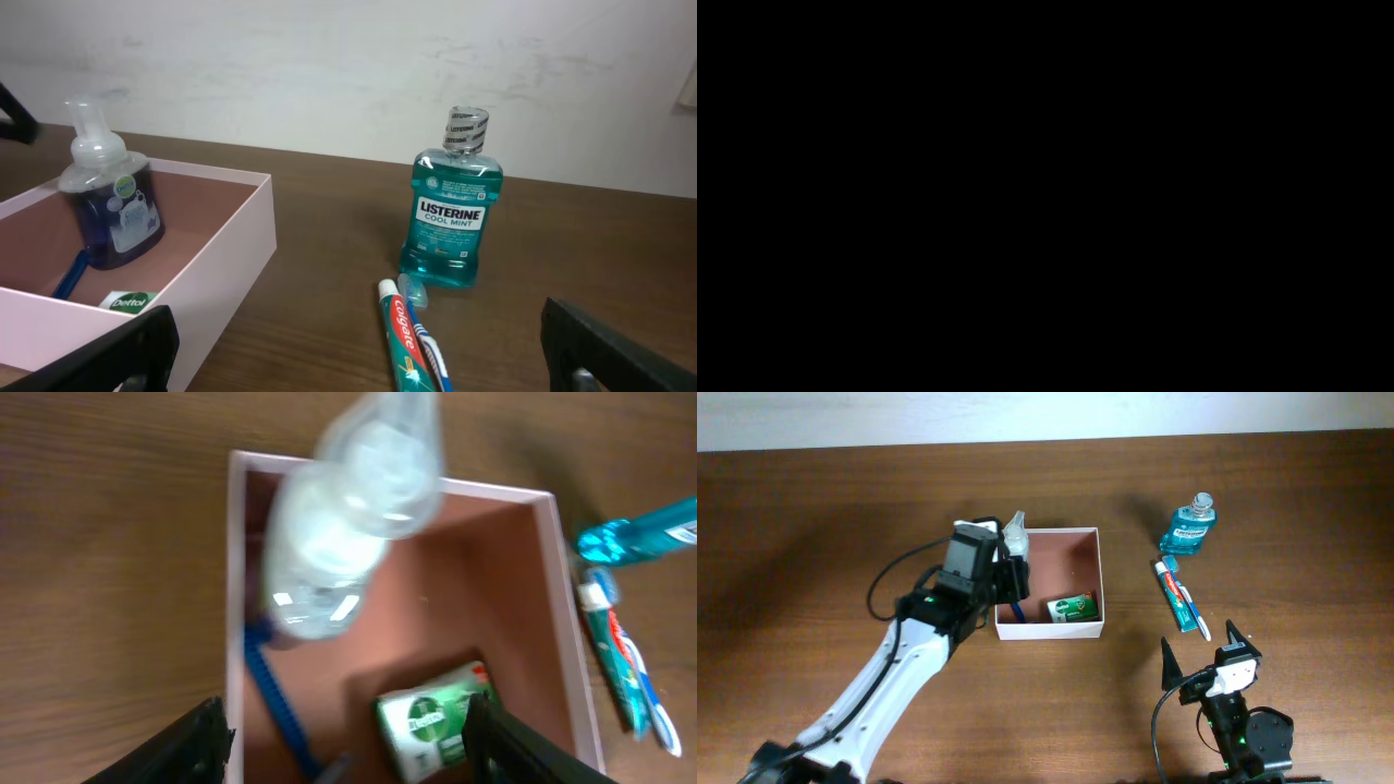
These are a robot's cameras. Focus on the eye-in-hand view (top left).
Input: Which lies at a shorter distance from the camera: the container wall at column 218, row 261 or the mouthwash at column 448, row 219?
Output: The container wall.
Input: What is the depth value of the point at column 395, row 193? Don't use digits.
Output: Fifty-three centimetres.
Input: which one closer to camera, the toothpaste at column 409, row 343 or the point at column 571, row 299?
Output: The toothpaste at column 409, row 343.
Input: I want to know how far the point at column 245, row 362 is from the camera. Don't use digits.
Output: Twenty-seven centimetres.
